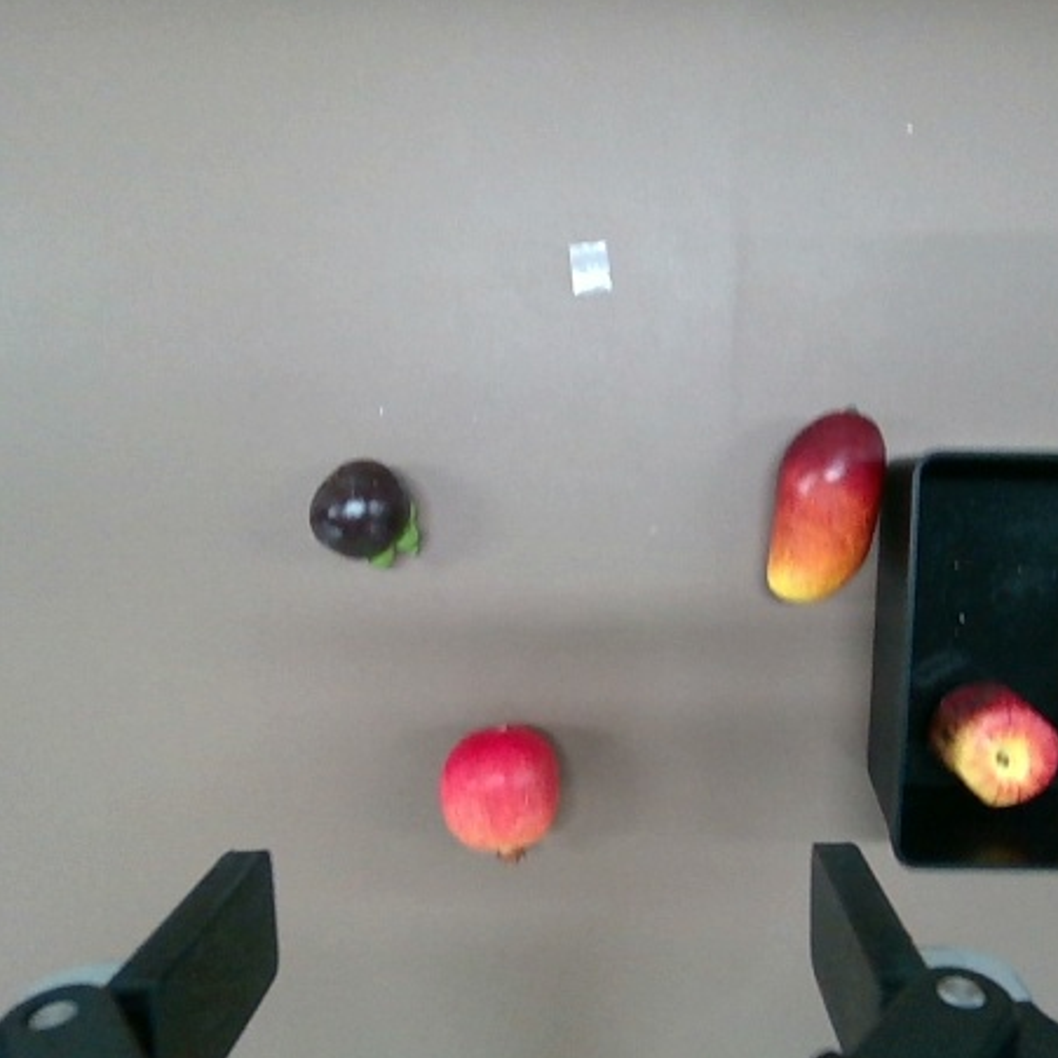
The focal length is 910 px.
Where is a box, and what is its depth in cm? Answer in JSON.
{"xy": [1002, 543], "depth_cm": 59.0}
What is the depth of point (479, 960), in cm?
63.7
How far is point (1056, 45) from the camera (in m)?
0.549
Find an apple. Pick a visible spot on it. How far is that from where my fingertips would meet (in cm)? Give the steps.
Where the fingertips would meet: pixel (548, 867), depth ≈ 16.4 cm
Apple: pixel (991, 737), depth ≈ 54.1 cm
Forward = object depth − fingertip depth = 54.1 − 16.4 = 37.7 cm
Right of the fingertips ≈ 24.1 cm
Down from the fingertips ≈ 6.6 cm
Total distance = √(forward² + right² + down²) = √(37.7² + 24.1² + 6.6²) = 45.2 cm
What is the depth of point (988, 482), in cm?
58.4
